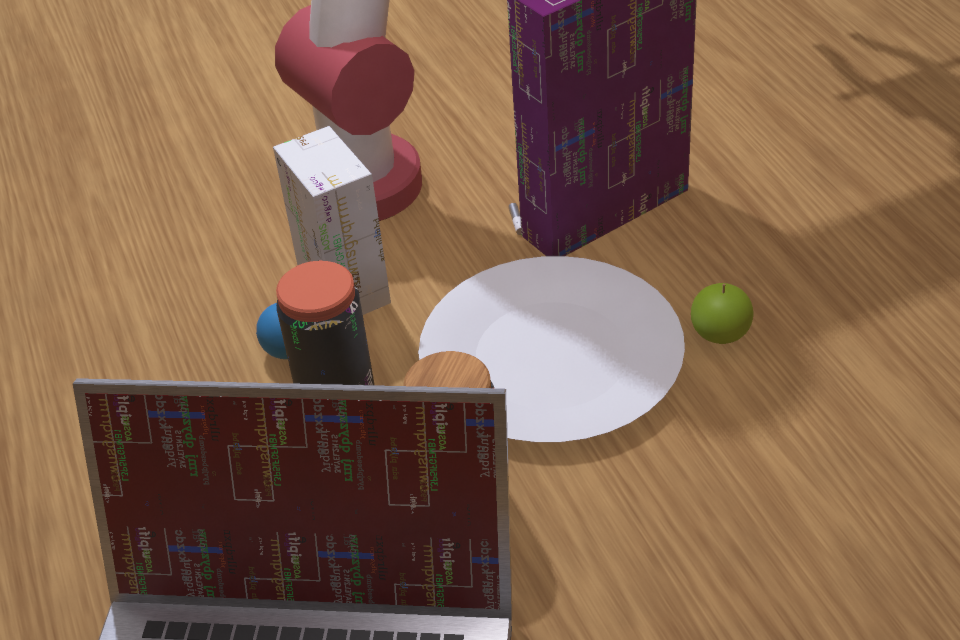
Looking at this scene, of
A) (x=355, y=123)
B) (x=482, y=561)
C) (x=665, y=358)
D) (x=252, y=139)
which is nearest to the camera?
(x=482, y=561)

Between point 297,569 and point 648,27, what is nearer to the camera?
point 297,569

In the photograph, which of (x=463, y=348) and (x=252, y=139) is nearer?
(x=463, y=348)

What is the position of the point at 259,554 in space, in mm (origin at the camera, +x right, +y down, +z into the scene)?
(-178, 189, 1124)

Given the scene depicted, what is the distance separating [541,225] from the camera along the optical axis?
1.441 meters

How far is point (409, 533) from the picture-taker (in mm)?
1099

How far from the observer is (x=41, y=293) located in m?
1.476

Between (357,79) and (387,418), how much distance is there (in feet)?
1.560

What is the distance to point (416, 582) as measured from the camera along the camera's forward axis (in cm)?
111.8

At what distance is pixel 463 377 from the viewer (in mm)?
1139

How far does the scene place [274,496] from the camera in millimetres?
1099

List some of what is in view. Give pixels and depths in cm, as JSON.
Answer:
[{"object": "battery", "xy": [515, 217], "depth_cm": 149.9}, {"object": "box", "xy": [333, 211], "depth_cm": 131.6}]

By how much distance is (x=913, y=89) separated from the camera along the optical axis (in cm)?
163.9

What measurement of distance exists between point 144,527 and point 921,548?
641 mm

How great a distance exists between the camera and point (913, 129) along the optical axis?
158.2 centimetres

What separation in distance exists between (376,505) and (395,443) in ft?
0.195

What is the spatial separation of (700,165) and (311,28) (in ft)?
1.506

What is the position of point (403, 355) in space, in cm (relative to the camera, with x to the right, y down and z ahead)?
(-7.5, 3.5, 137.0)
